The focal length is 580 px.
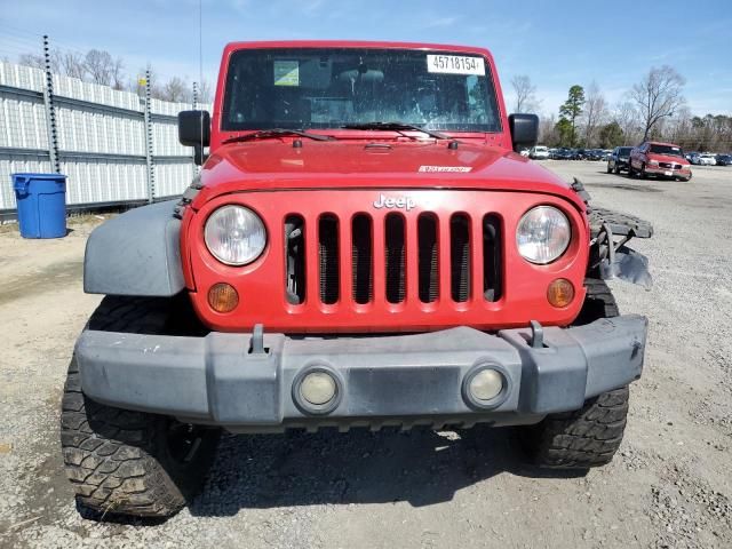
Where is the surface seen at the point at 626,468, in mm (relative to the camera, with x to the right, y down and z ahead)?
(1285, 957, 2848)

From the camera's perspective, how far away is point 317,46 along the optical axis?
3.51 metres

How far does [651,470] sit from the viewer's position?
282 cm

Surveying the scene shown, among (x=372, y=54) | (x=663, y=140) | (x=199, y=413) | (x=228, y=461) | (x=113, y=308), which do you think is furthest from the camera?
(x=663, y=140)

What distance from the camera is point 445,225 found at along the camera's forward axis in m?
2.02

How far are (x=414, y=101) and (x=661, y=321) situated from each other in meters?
3.30

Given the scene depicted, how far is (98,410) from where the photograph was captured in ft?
7.09

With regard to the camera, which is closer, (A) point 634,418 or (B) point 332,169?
(B) point 332,169

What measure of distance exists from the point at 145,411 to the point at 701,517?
90.7 inches

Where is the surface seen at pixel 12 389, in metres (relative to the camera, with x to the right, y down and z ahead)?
(-2.17, 0.70, 3.53)

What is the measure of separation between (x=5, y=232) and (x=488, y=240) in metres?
8.83

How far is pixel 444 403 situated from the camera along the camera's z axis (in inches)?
73.5

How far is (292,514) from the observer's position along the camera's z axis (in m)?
2.49

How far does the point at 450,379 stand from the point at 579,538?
3.52 feet

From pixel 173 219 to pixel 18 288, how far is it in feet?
15.6

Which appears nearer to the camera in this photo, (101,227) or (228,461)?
(101,227)

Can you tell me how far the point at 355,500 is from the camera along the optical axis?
2.59m

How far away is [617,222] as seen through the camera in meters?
2.59

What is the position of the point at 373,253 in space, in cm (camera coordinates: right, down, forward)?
(3, -7, 202)

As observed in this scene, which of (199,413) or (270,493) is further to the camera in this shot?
(270,493)

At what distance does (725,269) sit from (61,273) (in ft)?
27.1

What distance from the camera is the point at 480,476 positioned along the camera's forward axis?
2.79m

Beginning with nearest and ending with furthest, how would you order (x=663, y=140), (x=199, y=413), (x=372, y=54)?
(x=199, y=413) < (x=372, y=54) < (x=663, y=140)
